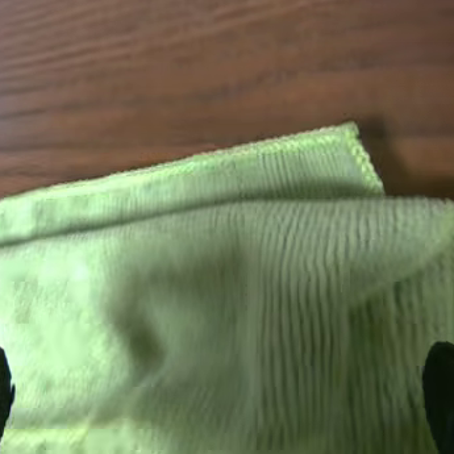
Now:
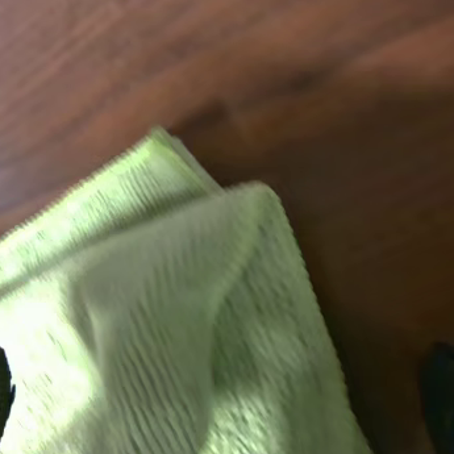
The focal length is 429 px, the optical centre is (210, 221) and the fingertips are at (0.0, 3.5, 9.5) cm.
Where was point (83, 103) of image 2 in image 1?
[238, 72]
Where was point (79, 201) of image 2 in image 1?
[207, 166]
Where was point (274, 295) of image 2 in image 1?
[422, 315]
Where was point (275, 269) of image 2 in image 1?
[429, 288]
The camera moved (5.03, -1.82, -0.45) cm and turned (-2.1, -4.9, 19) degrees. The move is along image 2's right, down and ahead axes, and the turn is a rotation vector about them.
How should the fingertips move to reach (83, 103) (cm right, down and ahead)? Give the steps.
In image 1: (238, 72)
Lens distortion: small
Corrected for the turn = (238, 72) rotated by (2.1, 4.9, -19) degrees = (221, 47)
Shift in x = 221 - 83 = 138 px
Pixels from centre = 221 - 210 = 11 px
Depth = (focal length * move right - pixels from centre * move ahead) / shift = (429 * 5.03 - 11 * (-0.45)) / 138 = (2157.87 - (-4.95)) / 138 = 2162.82 / 138 = 15.7 cm
Right of the camera = (x - centre x) * depth / focal length = (83 - 210) * 15.7 / 429 = -4.6 cm
Down from the camera = (y - centre y) * depth / focal length = (103 - 221) * 15.7 / 429 = -4.3 cm
Offset = (right, down, depth) - fingertips = (-4.6, -4.3, 15.7) - (0.0, 3.5, 9.5) = (-4.6, -7.8, 6.2) cm
Would closing now pinch that exact spot? no
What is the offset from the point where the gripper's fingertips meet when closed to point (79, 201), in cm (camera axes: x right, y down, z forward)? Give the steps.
In image 1: (207, 166)
Lens distortion: small
Corrected for the turn = (207, 166) rotated by (2.1, 4.9, -19) degrees = (223, 148)
Shift in x = 223 - 79 = 144 px
Pixels from centre = 223 - 210 = 13 px
Depth = (focal length * move right - pixels from centre * move ahead) / shift = (429 * 5.03 - 13 * (-0.45)) / 144 = (2157.87 - (-5.85)) / 144 = 2163.72 / 144 = 15.0 cm
Right of the camera = (x - centre x) * depth / focal length = (79 - 210) * 15.0 / 429 = -4.6 cm
Down from the camera = (y - centre y) * depth / focal length = (201 - 221) * 15.0 / 429 = -0.7 cm
Offset = (right, down, depth) - fingertips = (-4.6, -0.7, 15.0) - (0.0, 3.5, 9.5) = (-4.6, -4.2, 5.5) cm
Would closing now pinch that exact spot? no
